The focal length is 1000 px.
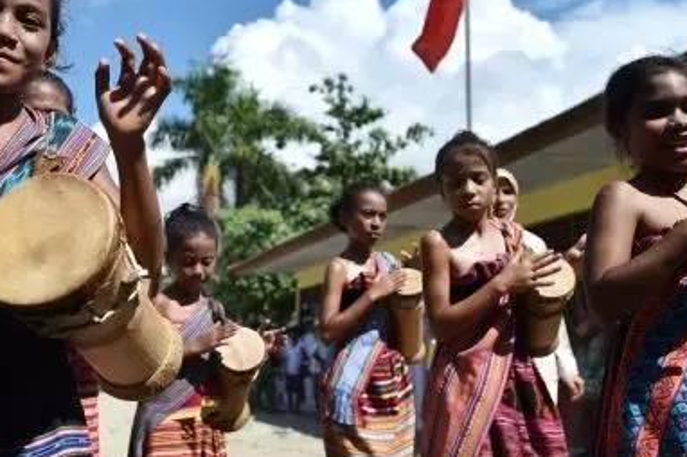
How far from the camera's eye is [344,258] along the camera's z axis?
208 inches

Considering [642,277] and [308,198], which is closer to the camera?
[642,277]

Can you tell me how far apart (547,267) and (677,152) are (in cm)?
110

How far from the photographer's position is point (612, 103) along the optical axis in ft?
8.82

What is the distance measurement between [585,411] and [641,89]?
9087 mm

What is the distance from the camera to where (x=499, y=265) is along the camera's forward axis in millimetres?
3787

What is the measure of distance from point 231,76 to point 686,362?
1085 inches

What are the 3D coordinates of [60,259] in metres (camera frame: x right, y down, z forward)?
(-0.49, 0.06, 1.74)

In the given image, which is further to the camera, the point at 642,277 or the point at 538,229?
the point at 538,229

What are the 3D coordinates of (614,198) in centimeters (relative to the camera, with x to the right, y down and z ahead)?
(65, -7, 243)

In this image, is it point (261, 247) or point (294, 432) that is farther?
point (261, 247)

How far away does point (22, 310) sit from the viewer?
169 centimetres

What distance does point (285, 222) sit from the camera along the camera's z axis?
26647 mm

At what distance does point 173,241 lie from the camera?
4444 millimetres

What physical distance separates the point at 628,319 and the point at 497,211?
254cm

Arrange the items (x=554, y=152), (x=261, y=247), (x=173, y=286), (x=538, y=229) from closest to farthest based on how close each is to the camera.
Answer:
(x=173, y=286), (x=554, y=152), (x=538, y=229), (x=261, y=247)

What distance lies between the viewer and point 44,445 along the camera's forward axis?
1.81 metres

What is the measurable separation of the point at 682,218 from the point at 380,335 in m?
2.78

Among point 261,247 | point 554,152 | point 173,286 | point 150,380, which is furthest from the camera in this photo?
point 261,247

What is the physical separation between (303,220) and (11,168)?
24.4 meters

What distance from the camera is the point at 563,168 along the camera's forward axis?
438 inches

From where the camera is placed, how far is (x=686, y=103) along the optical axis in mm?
2492

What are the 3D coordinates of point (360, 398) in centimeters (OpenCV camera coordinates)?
(8, 84, 499)
